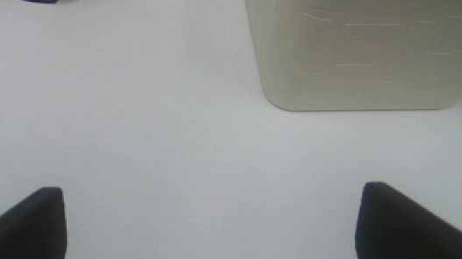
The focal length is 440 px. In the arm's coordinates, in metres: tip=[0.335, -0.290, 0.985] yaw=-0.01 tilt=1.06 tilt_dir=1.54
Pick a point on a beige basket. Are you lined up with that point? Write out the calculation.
Beige basket: pixel (359, 22)
Where the gripper would land if lowered straight down: below the image
Gap right in the image ≈ 0.122 m
Gap up in the image ≈ 0.207 m
Image right, in the arm's axes = (cos(yaw), sin(yaw)) = (cos(-0.01), sin(-0.01)) = (1.000, -0.010)
Image up, in the arm's axes = (-sin(yaw), cos(yaw)) = (0.010, 1.000)
Move = gap right × image right + gap up × image up = 0.122 × (1.000, -0.010) + 0.207 × (0.010, 1.000) = (0.124, 0.206) m
Goal = tip + move = (0.335, -0.290) + (0.124, 0.206) = (0.459, -0.084) m
Length of the move = √(0.124² + 0.206²) = 0.240 m
Lined up (within 0.02 m)? 0.240 ≥ 0.02, so no
